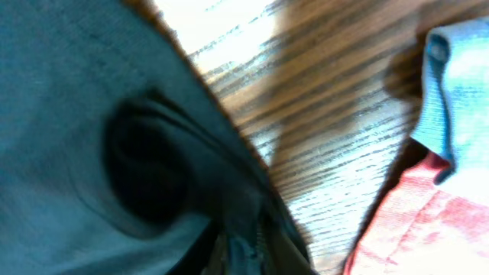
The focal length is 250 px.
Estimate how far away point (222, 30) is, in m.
0.063
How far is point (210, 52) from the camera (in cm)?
6.7
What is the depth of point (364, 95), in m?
0.067
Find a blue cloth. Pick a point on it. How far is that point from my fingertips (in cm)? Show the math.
Where the fingertips would meet: at (241, 227), depth: about 9.5 cm
Blue cloth: at (452, 128), depth: about 5.4 cm
Forward = object depth - fingertip depth = 5.4 - 9.5 = -4.1 cm
Right of the fingertips: about 4.6 cm
Down from the fingertips: about -3.7 cm
Distance = sqrt(forward^2 + right^2 + down^2) = sqrt((-4.1)^2 + 4.6^2 + (-3.7)^2) = 7.2 cm
